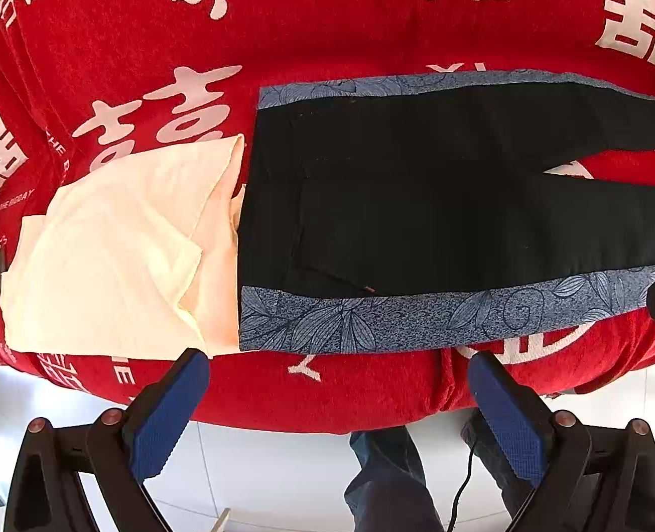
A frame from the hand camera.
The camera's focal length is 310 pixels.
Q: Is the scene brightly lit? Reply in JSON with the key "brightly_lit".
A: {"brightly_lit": true}
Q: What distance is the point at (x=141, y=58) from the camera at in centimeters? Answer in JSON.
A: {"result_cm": 35.6}
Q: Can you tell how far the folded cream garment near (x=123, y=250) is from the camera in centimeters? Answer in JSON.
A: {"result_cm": 34.4}
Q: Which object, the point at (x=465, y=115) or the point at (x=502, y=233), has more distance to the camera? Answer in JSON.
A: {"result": "point at (x=465, y=115)"}
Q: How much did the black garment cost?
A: Can't tell from the photo.
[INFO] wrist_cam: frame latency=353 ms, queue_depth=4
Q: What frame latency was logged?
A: 353 ms
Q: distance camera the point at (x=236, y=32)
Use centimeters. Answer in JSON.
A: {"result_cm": 34.1}
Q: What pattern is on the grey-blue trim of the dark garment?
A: It has a dark line pattern of leaves and swirls.
